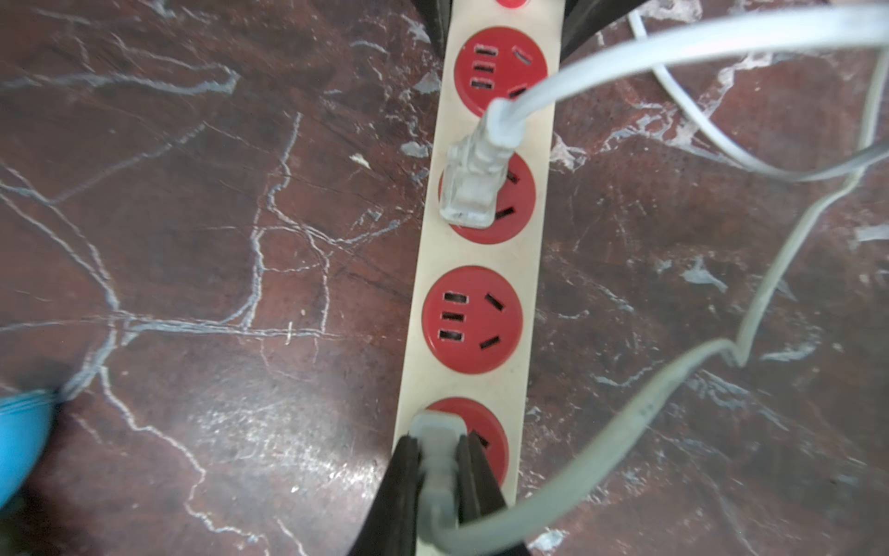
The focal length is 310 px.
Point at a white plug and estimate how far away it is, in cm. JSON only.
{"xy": [479, 157], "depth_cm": 8.6}
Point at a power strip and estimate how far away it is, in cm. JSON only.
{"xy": [433, 383], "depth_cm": 11.2}
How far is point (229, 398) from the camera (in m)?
0.133
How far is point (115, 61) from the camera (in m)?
0.137
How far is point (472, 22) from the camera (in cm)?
12.5
